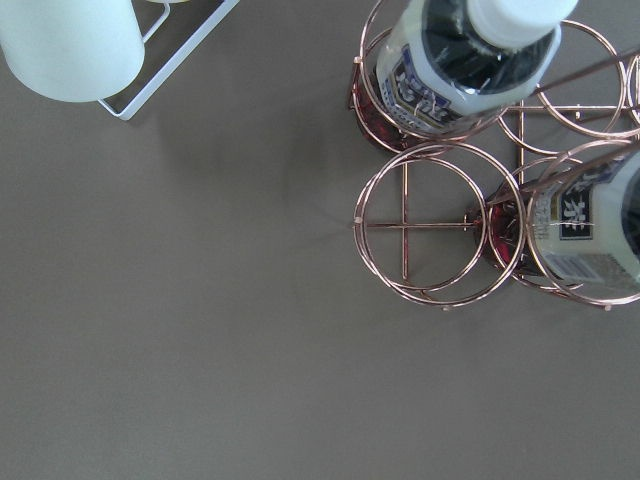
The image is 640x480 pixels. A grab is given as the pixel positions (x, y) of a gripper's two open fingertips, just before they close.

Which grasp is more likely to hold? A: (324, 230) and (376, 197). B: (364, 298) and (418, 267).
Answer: B

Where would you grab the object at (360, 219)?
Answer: [[350, 269], [386, 250]]

